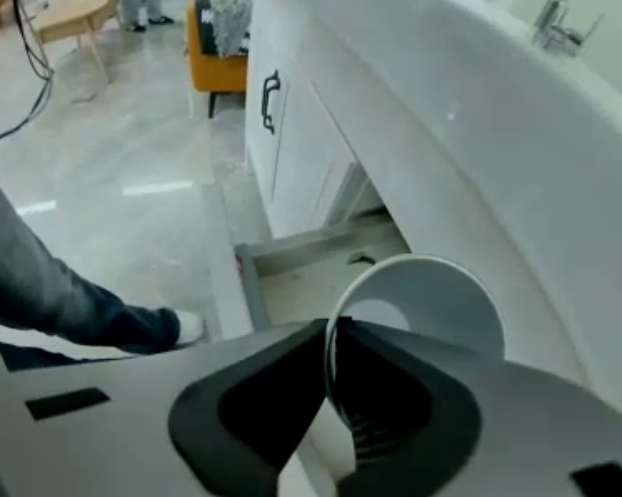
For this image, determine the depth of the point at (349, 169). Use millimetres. I'd say 239 mm.
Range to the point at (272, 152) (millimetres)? 545 mm from the camera.
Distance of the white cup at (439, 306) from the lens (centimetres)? 12.4 cm from the camera.
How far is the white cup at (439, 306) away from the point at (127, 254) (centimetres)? roughly 100.6 cm
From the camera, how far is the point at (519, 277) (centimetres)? Depth: 10.6 cm.
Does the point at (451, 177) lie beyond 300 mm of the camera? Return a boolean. False
